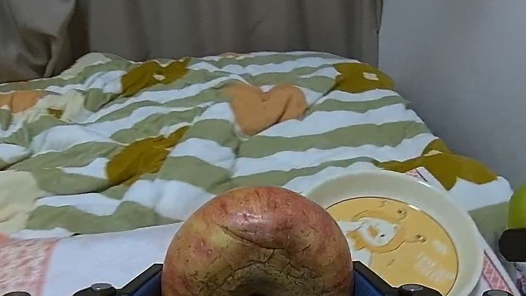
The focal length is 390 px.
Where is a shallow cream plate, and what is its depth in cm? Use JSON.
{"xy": [402, 226], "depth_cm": 40.5}
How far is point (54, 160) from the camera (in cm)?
81.5
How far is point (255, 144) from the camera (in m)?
0.896
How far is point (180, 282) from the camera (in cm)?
12.0
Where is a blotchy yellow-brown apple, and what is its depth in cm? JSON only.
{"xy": [257, 271], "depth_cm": 11.7}
